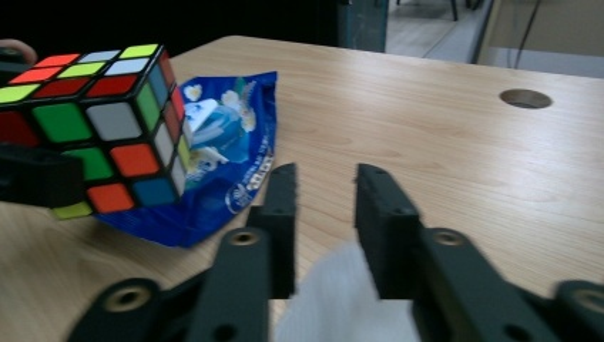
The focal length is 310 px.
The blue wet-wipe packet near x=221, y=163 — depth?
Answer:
24.7 centimeters
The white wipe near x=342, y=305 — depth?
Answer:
17.7 centimeters
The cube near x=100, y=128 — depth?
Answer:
12.1 centimeters
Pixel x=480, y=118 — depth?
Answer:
32.0 centimeters
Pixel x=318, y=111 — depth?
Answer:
36.2 centimeters
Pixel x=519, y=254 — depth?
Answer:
19.4 centimeters
